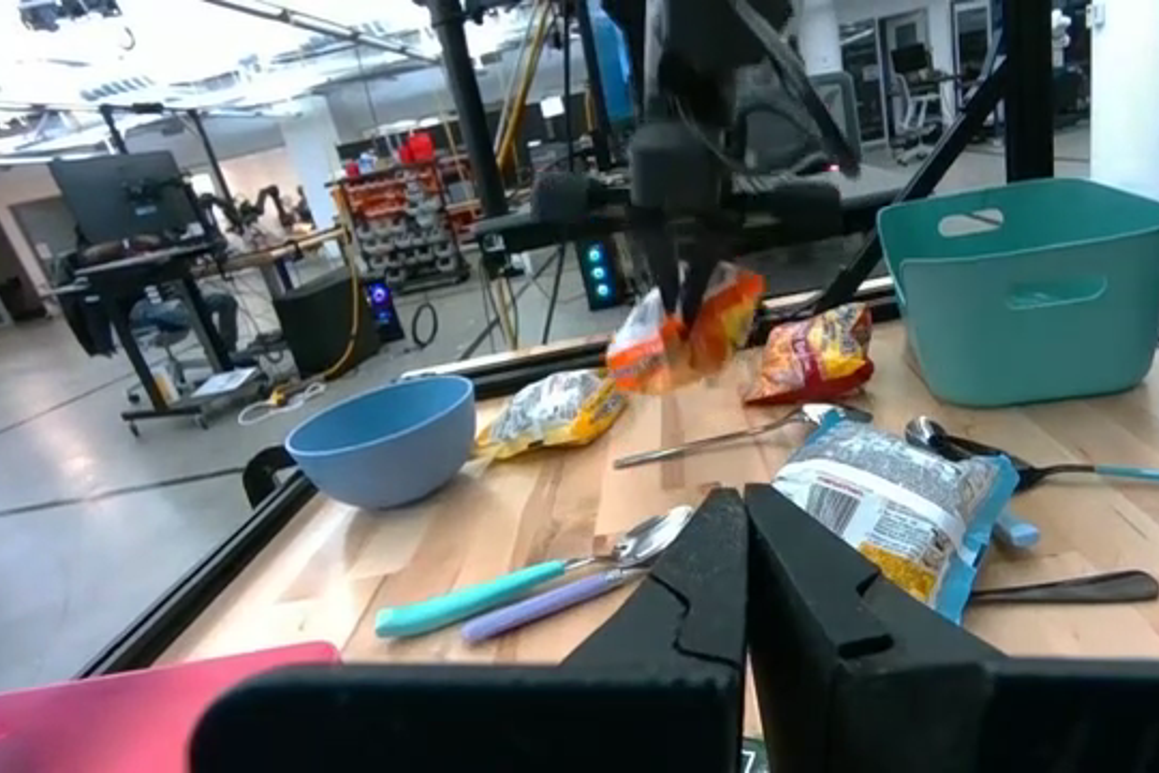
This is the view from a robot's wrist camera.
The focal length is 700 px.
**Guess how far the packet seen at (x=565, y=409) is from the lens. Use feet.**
It's roughly 2 feet from the lens.

